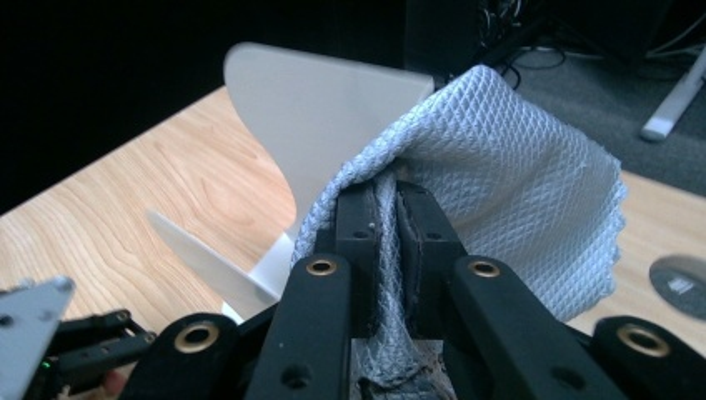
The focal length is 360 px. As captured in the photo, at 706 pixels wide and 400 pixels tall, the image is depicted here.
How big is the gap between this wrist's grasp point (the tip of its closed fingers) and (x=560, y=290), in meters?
0.075

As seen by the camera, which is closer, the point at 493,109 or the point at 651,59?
the point at 493,109

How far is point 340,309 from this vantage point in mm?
61

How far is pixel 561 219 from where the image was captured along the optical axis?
12.2 centimetres

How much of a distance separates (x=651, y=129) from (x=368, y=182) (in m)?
1.444

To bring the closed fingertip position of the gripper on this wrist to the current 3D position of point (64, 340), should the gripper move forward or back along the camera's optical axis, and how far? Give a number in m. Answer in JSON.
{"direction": "forward", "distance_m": 0.085}

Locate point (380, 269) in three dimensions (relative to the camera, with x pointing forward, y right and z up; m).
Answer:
(0.085, 0.007, -0.016)

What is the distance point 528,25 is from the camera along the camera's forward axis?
1567 millimetres

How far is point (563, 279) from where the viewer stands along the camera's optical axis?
0.434ft

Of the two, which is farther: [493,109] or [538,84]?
[538,84]

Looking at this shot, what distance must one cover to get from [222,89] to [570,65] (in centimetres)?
154.1

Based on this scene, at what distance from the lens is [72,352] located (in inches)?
7.73

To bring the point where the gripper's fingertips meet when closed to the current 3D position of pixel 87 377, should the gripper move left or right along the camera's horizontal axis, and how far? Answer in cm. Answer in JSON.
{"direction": "left", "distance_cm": 15.7}

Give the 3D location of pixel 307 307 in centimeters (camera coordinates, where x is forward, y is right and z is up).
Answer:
(6.1, -0.8, -1.8)

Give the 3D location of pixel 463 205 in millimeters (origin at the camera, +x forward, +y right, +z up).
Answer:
(109, 34, -2)

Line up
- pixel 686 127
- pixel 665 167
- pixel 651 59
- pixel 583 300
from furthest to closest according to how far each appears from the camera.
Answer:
pixel 651 59 > pixel 686 127 > pixel 665 167 > pixel 583 300

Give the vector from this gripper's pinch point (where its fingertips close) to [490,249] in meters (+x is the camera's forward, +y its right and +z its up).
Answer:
(0.009, 0.038, -0.010)

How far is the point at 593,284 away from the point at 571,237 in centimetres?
1.9

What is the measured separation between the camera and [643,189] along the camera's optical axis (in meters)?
0.292

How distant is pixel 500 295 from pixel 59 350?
0.238 meters

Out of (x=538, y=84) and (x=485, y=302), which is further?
(x=538, y=84)

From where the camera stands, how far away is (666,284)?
0.784 ft

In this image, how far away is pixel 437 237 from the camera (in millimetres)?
78

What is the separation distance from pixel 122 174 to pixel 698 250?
537 mm

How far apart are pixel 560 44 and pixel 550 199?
1876 millimetres

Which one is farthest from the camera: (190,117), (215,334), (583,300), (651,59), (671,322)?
(651,59)

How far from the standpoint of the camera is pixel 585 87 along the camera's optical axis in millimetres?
1400
